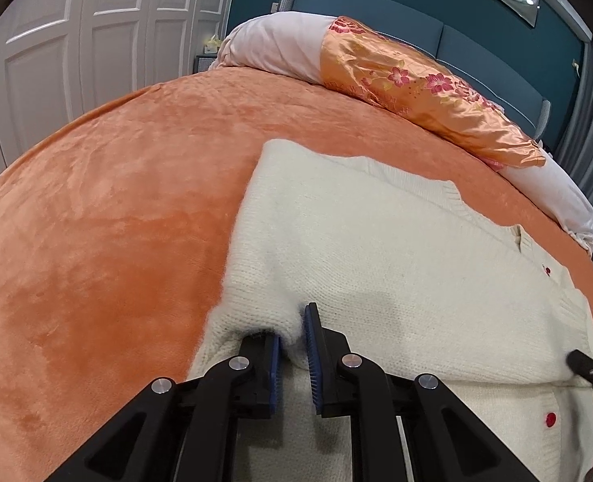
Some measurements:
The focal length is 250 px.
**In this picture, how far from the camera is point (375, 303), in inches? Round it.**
5

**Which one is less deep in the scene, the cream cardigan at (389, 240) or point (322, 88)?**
cream cardigan at (389, 240)

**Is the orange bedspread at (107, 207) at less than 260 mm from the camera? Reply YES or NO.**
YES

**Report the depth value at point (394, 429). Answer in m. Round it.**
0.05

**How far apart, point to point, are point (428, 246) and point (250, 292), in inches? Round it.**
5

